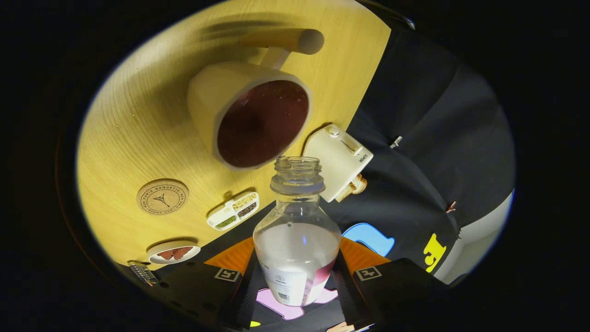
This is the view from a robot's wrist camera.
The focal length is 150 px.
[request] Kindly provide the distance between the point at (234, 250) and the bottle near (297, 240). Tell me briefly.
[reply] Roughly 5.9 centimetres.
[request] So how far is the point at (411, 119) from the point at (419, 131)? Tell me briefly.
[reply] 10.4 centimetres
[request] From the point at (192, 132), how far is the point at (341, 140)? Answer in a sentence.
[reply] The distance is about 33.3 centimetres.
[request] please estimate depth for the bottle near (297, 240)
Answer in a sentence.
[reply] It's roughly 8.4 centimetres from the lens.
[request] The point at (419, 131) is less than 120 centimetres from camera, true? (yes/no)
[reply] Yes.
